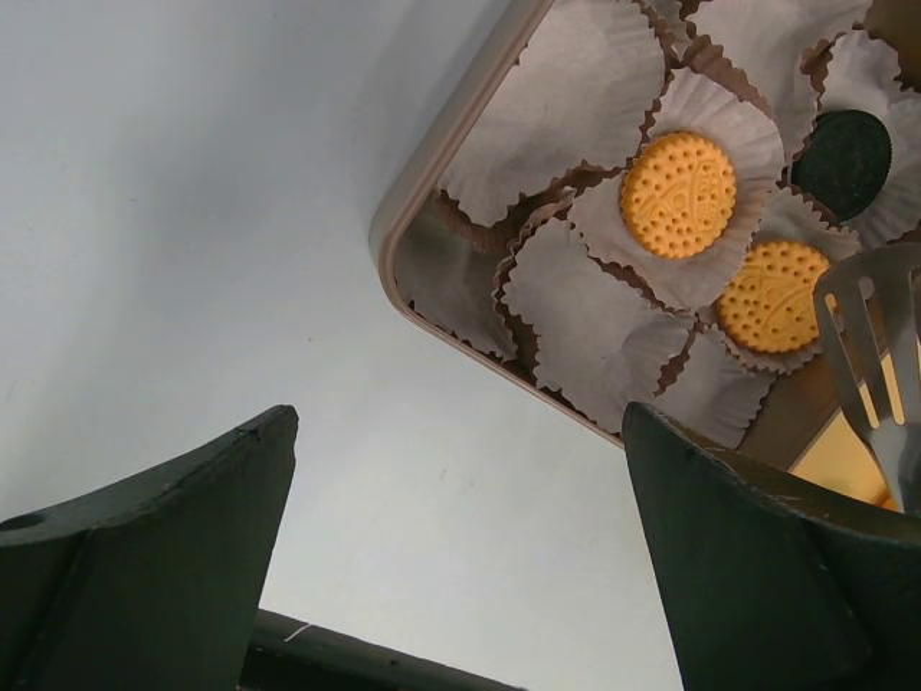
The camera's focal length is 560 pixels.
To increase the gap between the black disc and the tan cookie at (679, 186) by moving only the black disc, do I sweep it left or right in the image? right
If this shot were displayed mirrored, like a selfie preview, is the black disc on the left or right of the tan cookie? left
